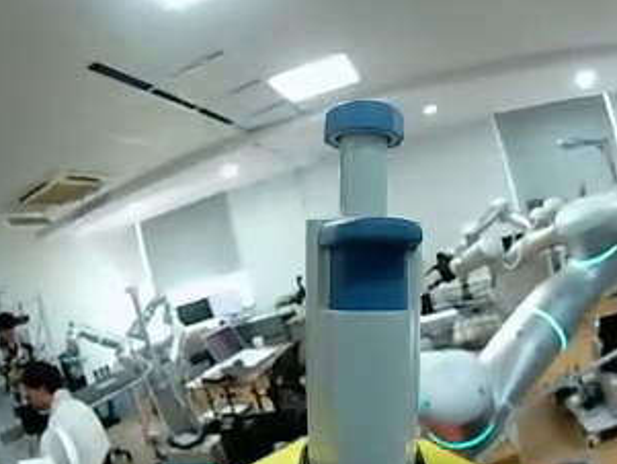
i need the depth for the spot at pixel 23,124
Measure in m. -> 2.34 meters
Give me the depth of the pipette @ 363,364. Measure in m. -> 0.08 meters
Depth reading at the spot at pixel 199,99? Measure in m. -> 3.06 meters
what depth is the spot at pixel 183,257 at
Measure in m. -> 5.80 meters
Judging by depth only, is the spot at pixel 611,105 nearer to the viewer than the spot at pixel 599,46? Return a boolean. -> false
what is distance of the spot at pixel 193,317 to the camera
Measure in m. -> 5.60 meters
I want to know how far the spot at pixel 413,138 is from the camera. Measure in m. -> 5.24 meters
